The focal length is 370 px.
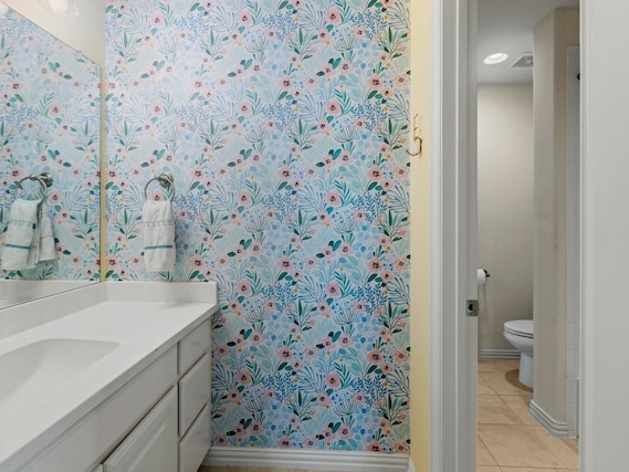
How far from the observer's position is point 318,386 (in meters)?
1.84

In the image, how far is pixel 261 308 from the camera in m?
1.85

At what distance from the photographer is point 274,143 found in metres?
1.83

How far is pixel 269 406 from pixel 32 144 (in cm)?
154

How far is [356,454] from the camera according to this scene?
5.95ft

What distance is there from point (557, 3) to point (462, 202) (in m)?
1.89

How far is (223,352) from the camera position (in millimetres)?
1867

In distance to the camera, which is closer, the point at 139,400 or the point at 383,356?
the point at 139,400

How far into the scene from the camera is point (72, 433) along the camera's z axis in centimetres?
84

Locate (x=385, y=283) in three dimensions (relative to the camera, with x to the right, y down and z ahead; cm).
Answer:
(35, 23, 181)

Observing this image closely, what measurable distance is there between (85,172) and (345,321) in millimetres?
1429

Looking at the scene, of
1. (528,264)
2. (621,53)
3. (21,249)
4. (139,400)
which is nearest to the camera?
(621,53)

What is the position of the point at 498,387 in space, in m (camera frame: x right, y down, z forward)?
(1.39, 1.14, 2.77)

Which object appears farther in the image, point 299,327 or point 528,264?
point 528,264

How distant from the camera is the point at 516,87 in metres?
3.29

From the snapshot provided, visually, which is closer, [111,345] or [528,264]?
[111,345]

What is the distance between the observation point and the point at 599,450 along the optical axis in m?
0.41

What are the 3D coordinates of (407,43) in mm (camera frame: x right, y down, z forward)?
(451, -932, 1787)

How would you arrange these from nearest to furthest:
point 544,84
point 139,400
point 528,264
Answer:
point 139,400 < point 544,84 < point 528,264

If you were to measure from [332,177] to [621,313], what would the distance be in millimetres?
1508

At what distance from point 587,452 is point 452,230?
33.1 inches

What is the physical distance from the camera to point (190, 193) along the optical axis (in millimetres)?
1867

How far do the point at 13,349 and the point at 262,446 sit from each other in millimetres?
1181
